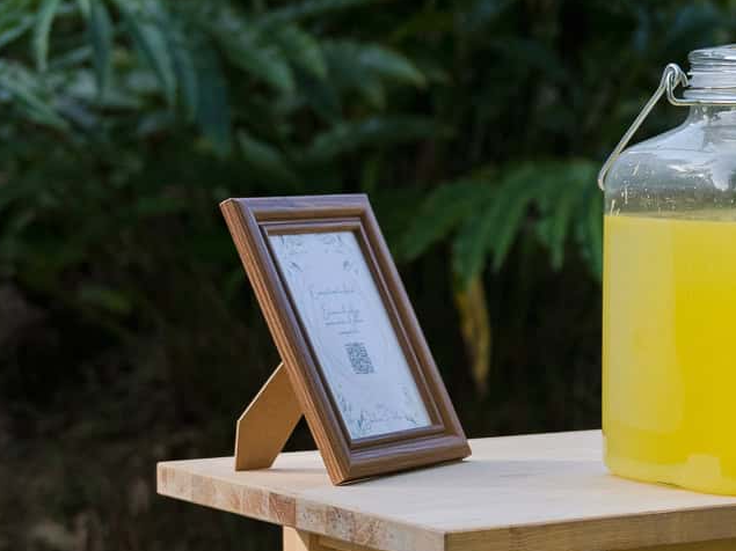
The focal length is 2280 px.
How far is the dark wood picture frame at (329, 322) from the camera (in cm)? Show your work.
Opposite edges: (343, 194), (343, 484)
Physical size ≈ 21.1 cm
Apparent size = 484 − 194 = 290 px
Distance = focal length × physical size ÷ apparent size = 2280 × 21.1 ÷ 290 = 165.9 cm
